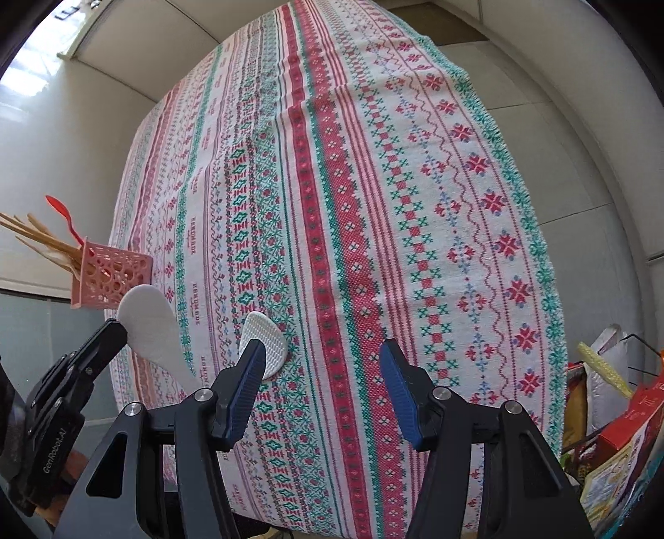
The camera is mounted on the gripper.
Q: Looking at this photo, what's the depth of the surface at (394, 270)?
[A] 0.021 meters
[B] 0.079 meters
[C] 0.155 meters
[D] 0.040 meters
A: [C] 0.155 meters
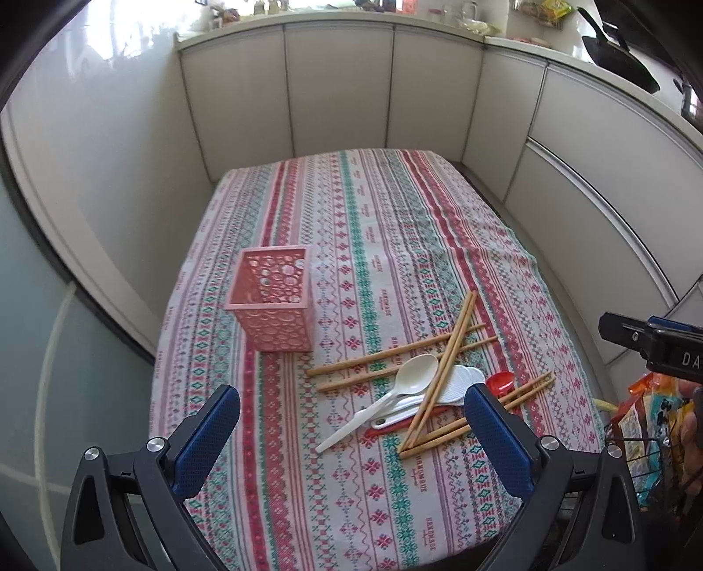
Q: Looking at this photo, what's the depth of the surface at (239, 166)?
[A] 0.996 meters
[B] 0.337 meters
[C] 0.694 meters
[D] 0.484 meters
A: [A] 0.996 meters
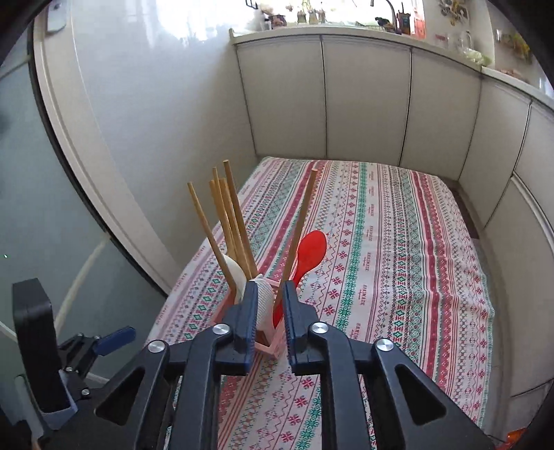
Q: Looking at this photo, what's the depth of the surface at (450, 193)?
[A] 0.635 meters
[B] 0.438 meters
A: [B] 0.438 meters
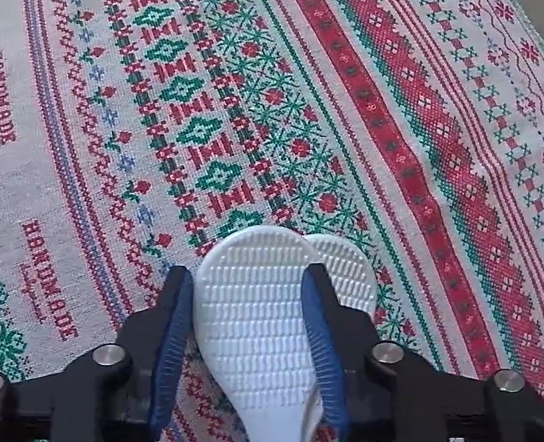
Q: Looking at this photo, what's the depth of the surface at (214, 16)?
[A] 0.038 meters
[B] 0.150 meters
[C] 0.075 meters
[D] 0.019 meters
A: [B] 0.150 meters
